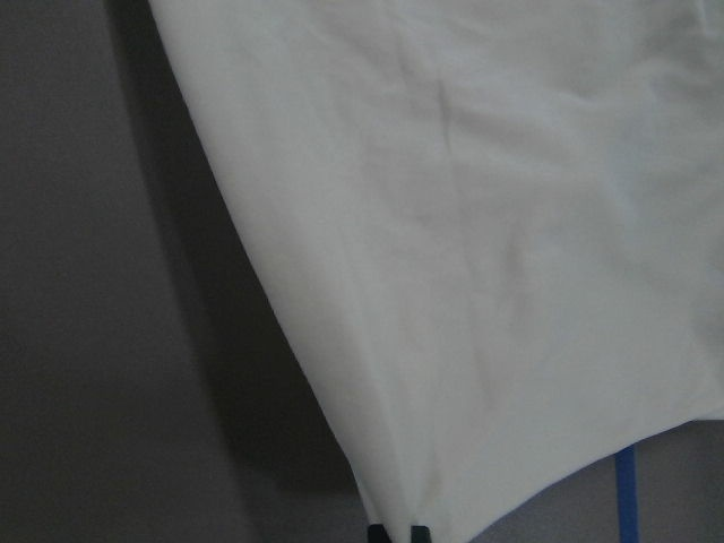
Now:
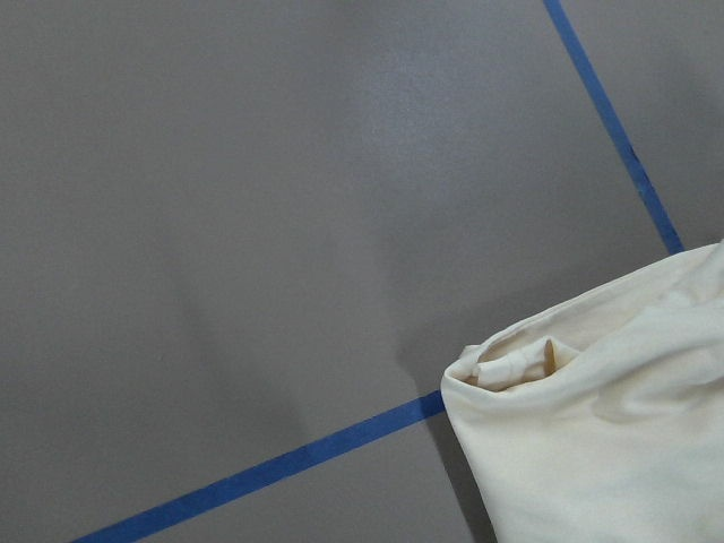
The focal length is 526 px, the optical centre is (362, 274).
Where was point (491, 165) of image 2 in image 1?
out of view
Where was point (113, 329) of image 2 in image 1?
out of view
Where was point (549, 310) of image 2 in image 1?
out of view
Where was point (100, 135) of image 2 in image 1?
out of view
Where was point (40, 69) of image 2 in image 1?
out of view
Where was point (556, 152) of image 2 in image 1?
out of view
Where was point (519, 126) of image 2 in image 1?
out of view
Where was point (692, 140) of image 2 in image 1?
out of view
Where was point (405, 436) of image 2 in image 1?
out of view
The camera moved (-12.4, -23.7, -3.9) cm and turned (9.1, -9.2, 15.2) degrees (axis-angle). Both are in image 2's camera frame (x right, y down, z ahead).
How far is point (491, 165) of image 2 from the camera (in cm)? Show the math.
Match in image 1: out of view, so can't triangulate
Depth by eye ≈ 27.9 cm
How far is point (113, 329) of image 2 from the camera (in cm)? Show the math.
Match in image 1: out of view, so can't triangulate
Depth by eye ≈ 23.7 cm
